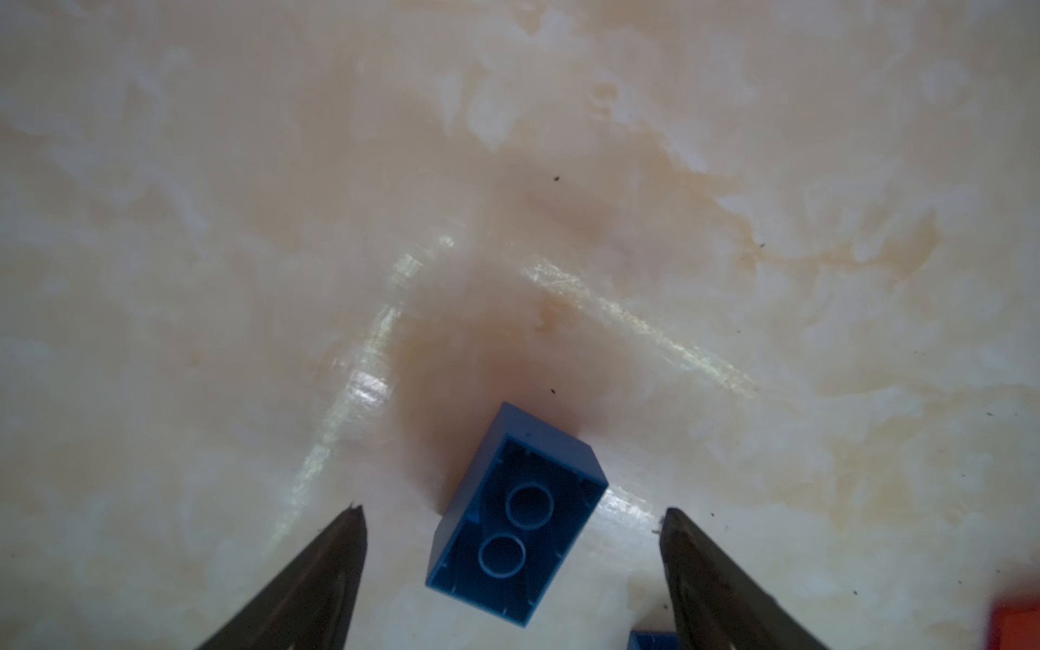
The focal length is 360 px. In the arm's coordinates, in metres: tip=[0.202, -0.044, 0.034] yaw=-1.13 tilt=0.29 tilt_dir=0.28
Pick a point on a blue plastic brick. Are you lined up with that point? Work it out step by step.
Blue plastic brick: pixel (532, 486)
Spot straight below the gripper: (508, 514)
Error right in the picture ≈ 0.007 m
Error up in the picture ≈ 0.007 m
Picture right, in the arm's axes = (cos(yaw), sin(yaw)) = (cos(-1.13), sin(-1.13)) = (0.427, -0.904)
Picture up, in the arm's axes = (-sin(yaw), cos(yaw)) = (0.904, 0.427)
Move = error right · picture right + error up · picture up = 0.007 · (0.427, -0.904) + 0.007 · (0.904, 0.427) = (0.009, -0.003) m
Target = tip + move = (0.202, -0.044) + (0.009, -0.003) = (0.211, -0.047) m
Length of the move = √(0.009² + (-0.003)²) = 0.009 m
Lined up (within 0.02 m)? 0.009 < 0.02, so yes
